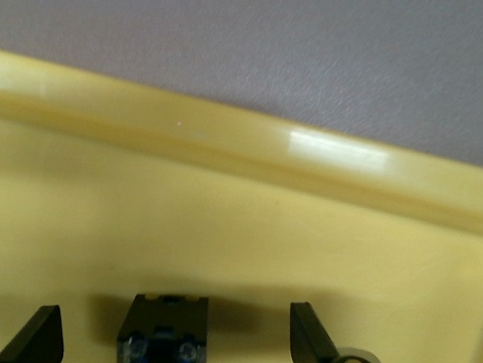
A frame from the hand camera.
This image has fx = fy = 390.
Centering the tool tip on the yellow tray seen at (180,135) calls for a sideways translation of 0.4 centimetres right.
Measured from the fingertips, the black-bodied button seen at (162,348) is 4.0 centimetres away.
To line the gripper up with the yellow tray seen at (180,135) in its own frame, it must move 7.5 centimetres up.
